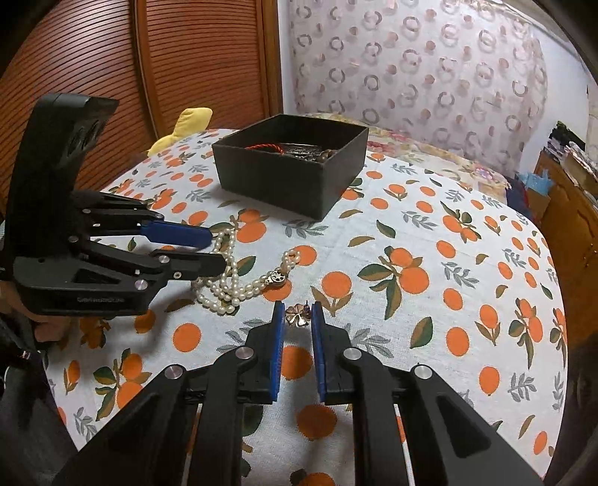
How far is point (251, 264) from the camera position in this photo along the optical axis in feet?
0.570

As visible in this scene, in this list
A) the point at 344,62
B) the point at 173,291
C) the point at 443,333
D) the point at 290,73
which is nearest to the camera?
the point at 443,333

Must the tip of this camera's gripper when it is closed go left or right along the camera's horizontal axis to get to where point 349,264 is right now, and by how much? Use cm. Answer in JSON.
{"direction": "right", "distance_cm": 3.8}

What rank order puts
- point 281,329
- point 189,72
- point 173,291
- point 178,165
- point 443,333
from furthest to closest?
point 189,72
point 178,165
point 173,291
point 443,333
point 281,329

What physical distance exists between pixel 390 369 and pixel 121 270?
0.446ft

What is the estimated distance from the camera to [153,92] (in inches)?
22.72

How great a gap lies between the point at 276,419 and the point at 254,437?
1.7cm

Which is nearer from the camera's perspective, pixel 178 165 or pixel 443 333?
pixel 443 333

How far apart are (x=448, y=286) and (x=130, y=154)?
1.007 metres

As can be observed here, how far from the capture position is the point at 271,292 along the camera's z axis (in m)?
0.156

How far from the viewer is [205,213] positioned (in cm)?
22.1

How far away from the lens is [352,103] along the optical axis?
1724mm

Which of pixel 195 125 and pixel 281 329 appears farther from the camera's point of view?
pixel 195 125

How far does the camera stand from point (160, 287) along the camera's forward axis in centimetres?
11.0

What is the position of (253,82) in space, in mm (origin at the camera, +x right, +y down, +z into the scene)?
(-242, -934, 1000)

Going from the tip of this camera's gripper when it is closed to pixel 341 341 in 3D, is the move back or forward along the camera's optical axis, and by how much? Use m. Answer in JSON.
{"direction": "back", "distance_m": 0.040}

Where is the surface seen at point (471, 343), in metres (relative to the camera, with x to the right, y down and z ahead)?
(0.121, 0.063, 0.117)

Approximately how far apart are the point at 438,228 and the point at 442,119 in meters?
1.923

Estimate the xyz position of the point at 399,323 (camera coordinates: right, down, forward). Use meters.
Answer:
(0.066, 0.047, 0.135)

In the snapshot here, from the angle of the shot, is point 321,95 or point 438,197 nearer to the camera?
point 438,197

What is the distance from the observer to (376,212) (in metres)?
0.212

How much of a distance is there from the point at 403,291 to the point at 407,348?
0.043 meters

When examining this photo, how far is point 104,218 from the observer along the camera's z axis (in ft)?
0.402

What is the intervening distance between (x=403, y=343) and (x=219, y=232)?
0.173 metres

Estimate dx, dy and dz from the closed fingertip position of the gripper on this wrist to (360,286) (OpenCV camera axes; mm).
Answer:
(43, -12, 27)

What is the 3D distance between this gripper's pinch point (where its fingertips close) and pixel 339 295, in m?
0.037

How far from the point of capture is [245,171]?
20.9cm
